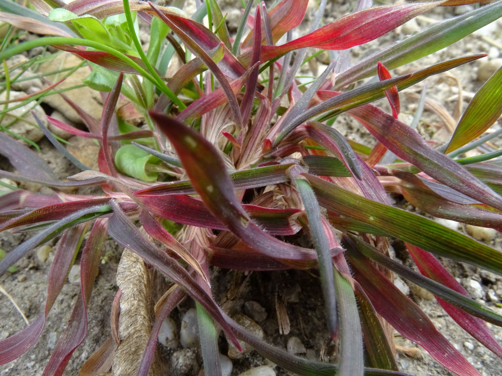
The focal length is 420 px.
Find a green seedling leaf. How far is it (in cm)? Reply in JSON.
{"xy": [160, 155], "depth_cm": 11.6}
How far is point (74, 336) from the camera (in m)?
0.12
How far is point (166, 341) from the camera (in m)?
0.14
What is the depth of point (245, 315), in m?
0.14
